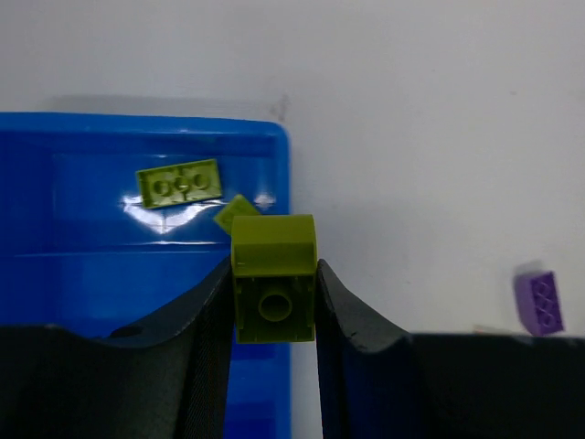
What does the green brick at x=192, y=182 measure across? 32 mm
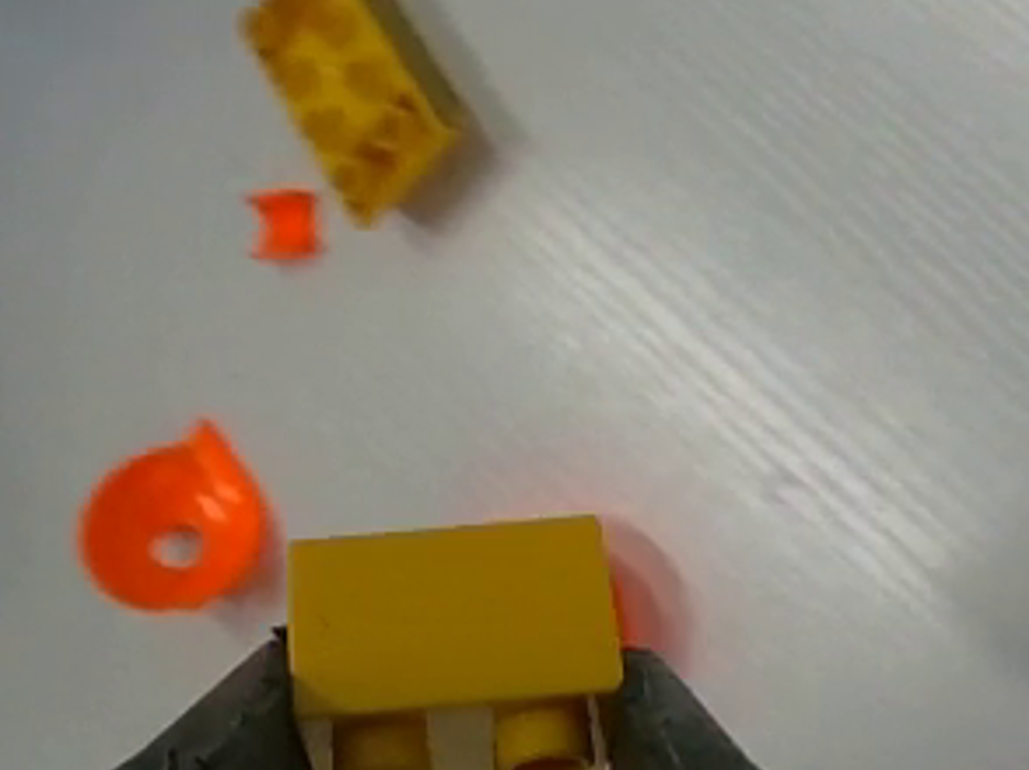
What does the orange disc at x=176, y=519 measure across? 48 mm
